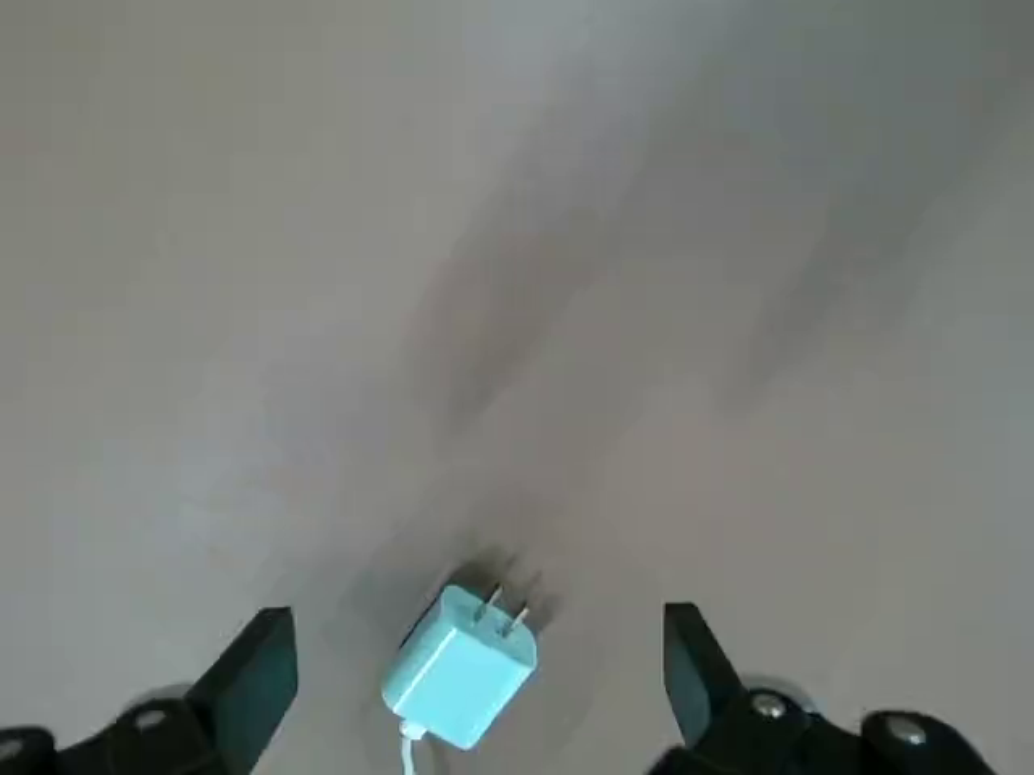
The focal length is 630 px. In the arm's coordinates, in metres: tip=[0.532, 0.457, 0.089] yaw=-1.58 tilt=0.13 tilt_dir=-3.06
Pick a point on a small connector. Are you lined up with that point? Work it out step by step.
Small connector: at (469, 654)
Where the gripper would land: (494, 483)
Gap right in the image: about -0.010 m
Gap up in the image: about -0.054 m
Image right, in the arm's axes = (cos(yaw), sin(yaw)) = (cos(-1.58), sin(-1.58)) = (-0.009, -1.000)
Image up, in the arm's axes = (-sin(yaw), cos(yaw)) = (1.000, -0.009)
Move = gap right * image right + gap up * image up = -0.010 * (-0.009, -1.000) + (-0.054) * (1.000, -0.009) = (-0.054, 0.010) m
Goal = tip + move = (0.532, 0.457) + (-0.054, 0.010) = (0.478, 0.467) m
Length of the move = sqrt((-0.054)^2 + 0.010^2) = 0.055 m
Lined up (within 0.02 m)? 0.055 >= 0.02, so no
